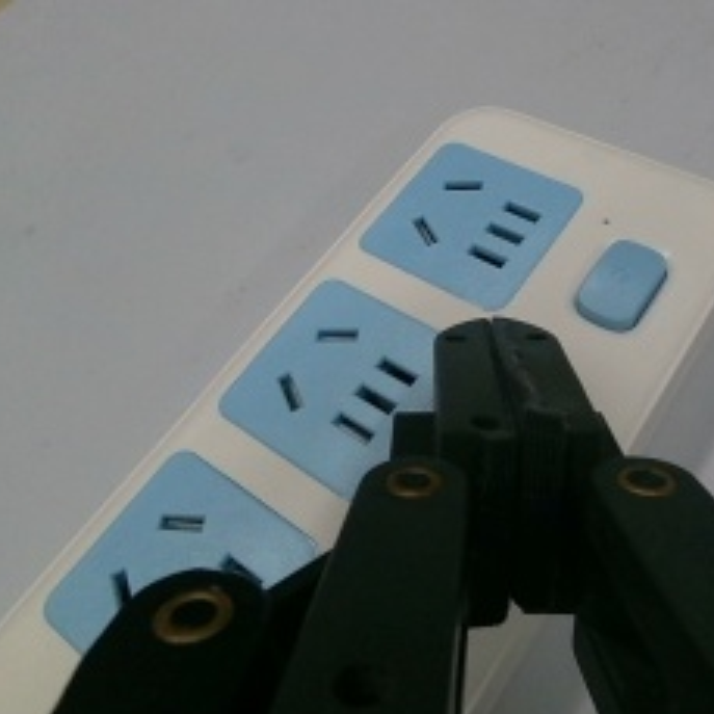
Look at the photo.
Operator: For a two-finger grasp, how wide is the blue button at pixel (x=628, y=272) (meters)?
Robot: About 0.012 m, judging by the image.
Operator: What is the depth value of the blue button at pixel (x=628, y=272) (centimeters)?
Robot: I'd estimate 12.3 cm.
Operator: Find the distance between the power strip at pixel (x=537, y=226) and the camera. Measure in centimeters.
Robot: The camera is 13.3 cm from the power strip at pixel (x=537, y=226).
